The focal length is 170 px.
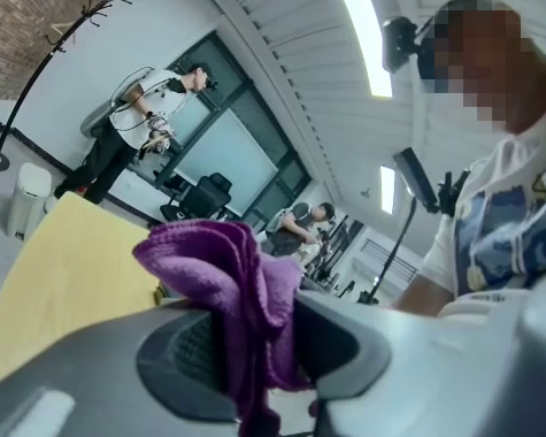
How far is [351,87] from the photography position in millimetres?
1572

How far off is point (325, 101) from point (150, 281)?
260.5 centimetres

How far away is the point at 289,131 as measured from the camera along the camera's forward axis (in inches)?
111.28

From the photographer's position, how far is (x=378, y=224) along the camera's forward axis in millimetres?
3833

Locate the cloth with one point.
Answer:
(231, 282)

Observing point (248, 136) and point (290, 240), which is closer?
point (290, 240)

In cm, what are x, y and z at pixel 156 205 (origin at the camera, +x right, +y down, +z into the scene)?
(-145.6, -15.6, 188.5)

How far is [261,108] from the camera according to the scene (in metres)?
2.481

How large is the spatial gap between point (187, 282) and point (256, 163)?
3.014 meters

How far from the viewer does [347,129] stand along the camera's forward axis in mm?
2219

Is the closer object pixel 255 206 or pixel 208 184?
pixel 208 184

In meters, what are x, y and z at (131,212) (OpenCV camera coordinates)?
(-1.728, -0.060, 1.720)

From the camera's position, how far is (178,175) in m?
2.271

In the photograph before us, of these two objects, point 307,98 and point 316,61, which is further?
point 307,98

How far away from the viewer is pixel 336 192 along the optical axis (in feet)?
13.807

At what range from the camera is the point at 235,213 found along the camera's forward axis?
123.16 inches

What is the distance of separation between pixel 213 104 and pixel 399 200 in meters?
3.318

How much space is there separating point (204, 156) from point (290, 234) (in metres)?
1.678
